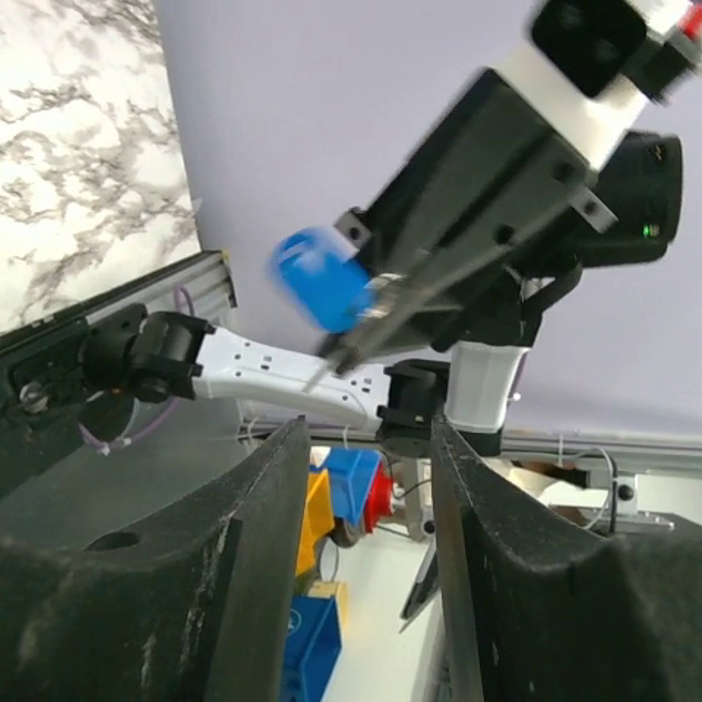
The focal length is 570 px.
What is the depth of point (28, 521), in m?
0.561
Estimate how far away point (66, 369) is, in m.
0.591
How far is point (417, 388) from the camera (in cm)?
57.6
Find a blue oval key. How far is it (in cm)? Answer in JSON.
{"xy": [325, 281], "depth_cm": 18.0}
